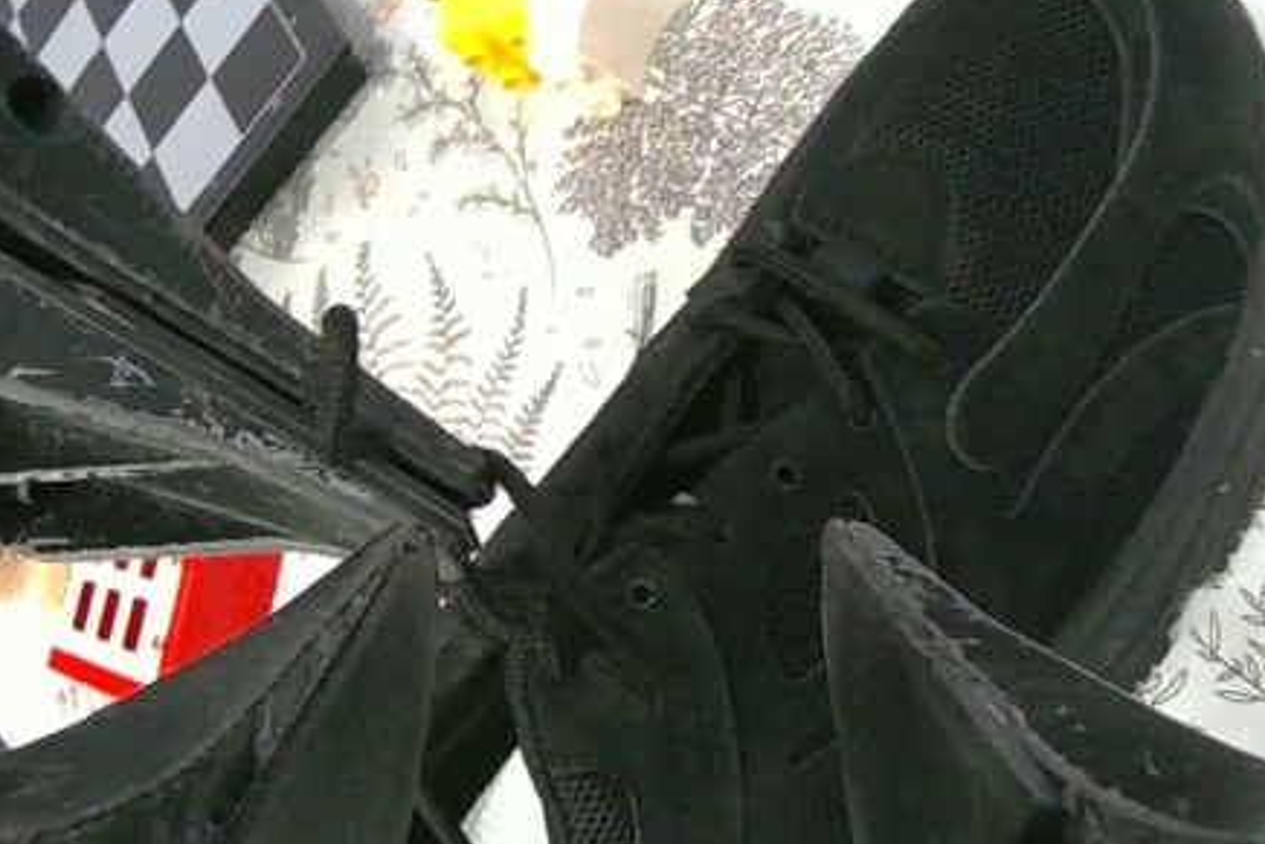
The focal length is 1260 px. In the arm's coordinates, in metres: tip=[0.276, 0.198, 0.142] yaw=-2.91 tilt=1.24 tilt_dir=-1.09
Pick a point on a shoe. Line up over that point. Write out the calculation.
Shoe: at (967, 363)
Where the gripper would land: (1019, 636)
Error right in the picture ≈ 0.018 m, ignoring height (the point only appears left of the landing spot because of the viewpoint)
Error up in the picture ≈ 0.038 m
Picture right, in the arm's axes = (cos(yaw), sin(yaw)) = (cos(-2.91), sin(-2.91)) = (-0.973, -0.230)
Picture up, in the arm's axes = (-sin(yaw), cos(yaw)) = (0.230, -0.973)
Move = error right · picture right + error up · picture up = 0.018 · (-0.973, -0.230) + 0.038 · (0.230, -0.973) = (-0.009, -0.041) m
Target = tip + move = (0.276, 0.198) + (-0.009, -0.041) = (0.267, 0.157) m
Distance to move = √((-0.009)² + (-0.041)²) = 0.042 m
Already lined up (within 0.02 m)? 0.042 ≥ 0.02, so no
